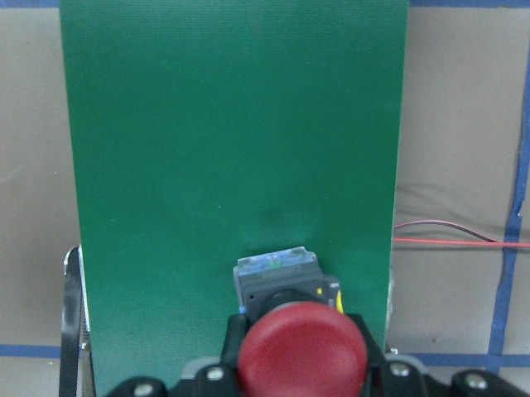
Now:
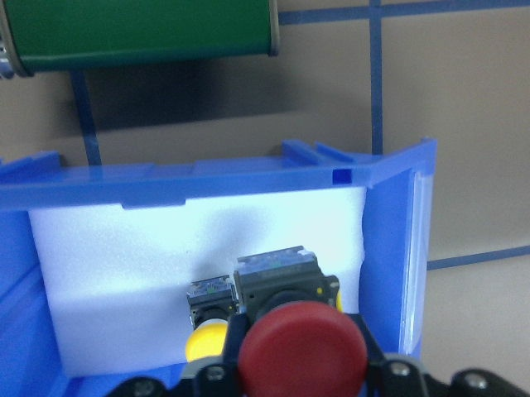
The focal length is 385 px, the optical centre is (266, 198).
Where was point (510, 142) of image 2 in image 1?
out of view
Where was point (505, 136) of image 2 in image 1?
out of view
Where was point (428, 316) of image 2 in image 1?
out of view
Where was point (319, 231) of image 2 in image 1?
out of view
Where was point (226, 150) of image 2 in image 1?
out of view
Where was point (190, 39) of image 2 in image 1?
out of view
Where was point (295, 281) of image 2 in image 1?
moved
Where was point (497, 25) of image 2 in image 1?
out of view
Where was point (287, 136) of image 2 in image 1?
out of view
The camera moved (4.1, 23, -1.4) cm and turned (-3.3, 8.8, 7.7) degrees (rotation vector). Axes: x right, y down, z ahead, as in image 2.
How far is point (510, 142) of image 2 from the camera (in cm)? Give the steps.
Match in image 1: out of view, so can't triangulate
Estimated depth ≈ 35.4 cm
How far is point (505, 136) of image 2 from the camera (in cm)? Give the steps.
Match in image 1: out of view, so can't triangulate
Estimated depth ≈ 35.2 cm
